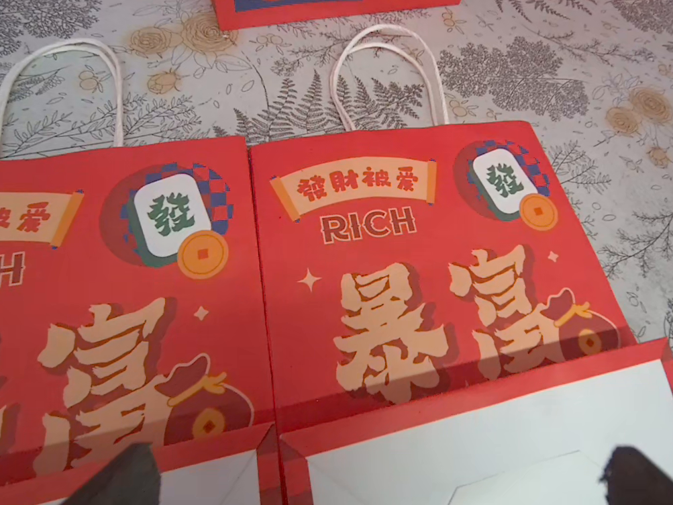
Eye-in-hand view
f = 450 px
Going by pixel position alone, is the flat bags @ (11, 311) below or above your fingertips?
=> above
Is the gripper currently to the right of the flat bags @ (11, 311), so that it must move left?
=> yes
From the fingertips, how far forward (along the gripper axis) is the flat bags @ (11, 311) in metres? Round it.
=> 0.11
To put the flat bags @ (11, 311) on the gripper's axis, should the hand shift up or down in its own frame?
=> down
